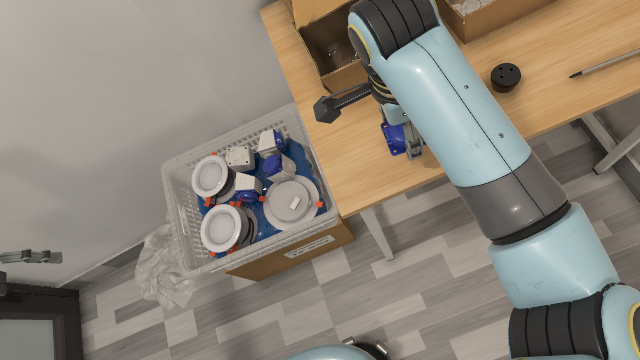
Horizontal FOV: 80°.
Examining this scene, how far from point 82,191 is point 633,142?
4.933 feet

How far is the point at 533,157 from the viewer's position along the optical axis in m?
0.311

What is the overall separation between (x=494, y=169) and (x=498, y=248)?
0.069m

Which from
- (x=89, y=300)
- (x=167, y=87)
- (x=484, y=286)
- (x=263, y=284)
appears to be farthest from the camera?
(x=89, y=300)

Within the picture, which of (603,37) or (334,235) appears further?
(334,235)

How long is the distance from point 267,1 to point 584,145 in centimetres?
111.7

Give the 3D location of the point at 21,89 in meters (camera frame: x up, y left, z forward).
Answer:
(0.178, 0.587, 0.756)

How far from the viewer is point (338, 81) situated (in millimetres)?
623

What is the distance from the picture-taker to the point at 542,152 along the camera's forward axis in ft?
4.257

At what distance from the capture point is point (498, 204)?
308 millimetres

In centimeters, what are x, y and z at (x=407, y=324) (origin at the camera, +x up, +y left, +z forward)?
(-45.9, -27.8, 122.0)

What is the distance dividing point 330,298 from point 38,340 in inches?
40.33

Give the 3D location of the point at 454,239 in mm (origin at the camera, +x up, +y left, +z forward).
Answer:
(-197, -445, 1273)

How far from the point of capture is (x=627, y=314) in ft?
0.862

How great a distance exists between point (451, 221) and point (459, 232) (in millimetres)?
44

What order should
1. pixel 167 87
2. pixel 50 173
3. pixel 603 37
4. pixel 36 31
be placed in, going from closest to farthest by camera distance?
pixel 603 37, pixel 36 31, pixel 167 87, pixel 50 173

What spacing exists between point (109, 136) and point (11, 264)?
66.5 cm

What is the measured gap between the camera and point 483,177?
311 millimetres

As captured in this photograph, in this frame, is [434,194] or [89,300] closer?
[434,194]

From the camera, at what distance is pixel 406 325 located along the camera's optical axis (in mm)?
1220

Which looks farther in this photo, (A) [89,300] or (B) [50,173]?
(A) [89,300]

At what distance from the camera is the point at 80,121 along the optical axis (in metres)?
0.880

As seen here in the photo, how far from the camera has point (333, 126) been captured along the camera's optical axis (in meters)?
0.682
